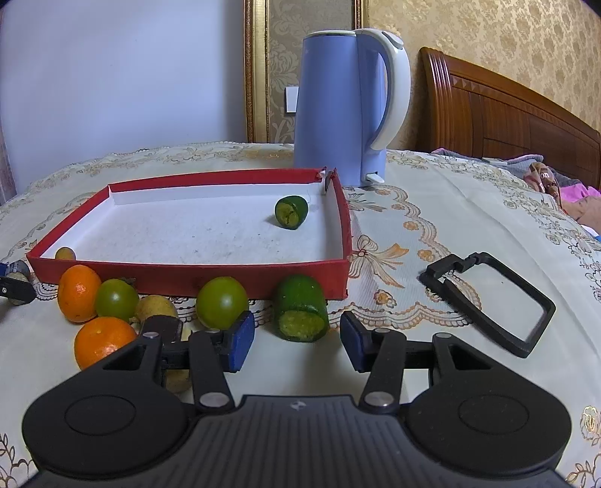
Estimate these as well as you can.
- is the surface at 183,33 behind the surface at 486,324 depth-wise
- Yes
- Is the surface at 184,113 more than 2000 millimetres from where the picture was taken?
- No
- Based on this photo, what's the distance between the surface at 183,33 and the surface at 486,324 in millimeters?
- A straight line from the surface at 183,33 to the surface at 486,324 would be 1123 millimetres long.
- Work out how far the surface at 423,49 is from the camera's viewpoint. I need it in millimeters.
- Along the camera's viewing axis, the surface at 423,49 is 779 millimetres out.
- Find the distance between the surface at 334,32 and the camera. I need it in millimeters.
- From where the picture was taken, the surface at 334,32 is about 290 millimetres away.
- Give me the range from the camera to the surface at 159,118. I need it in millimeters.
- From the look of it, the surface at 159,118 is 862 millimetres from the camera.
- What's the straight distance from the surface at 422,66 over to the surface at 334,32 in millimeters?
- Measured point to point, the surface at 422,66 and the surface at 334,32 are 797 millimetres apart.
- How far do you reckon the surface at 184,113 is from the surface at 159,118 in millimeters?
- The actual distance between the surface at 184,113 and the surface at 159,118 is close to 100 millimetres.
